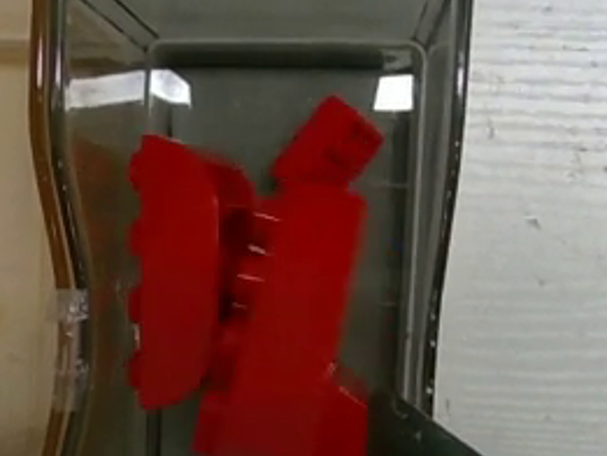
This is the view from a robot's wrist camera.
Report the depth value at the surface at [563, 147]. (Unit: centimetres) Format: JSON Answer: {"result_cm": 23.5}
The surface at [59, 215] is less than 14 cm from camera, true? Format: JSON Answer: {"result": false}
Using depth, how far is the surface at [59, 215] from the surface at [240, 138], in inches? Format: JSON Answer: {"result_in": 2.6}
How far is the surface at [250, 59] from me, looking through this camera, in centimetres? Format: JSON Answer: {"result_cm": 23.8}
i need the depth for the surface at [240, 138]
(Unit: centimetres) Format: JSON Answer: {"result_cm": 23.9}
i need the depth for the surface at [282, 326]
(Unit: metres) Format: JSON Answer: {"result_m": 0.206}
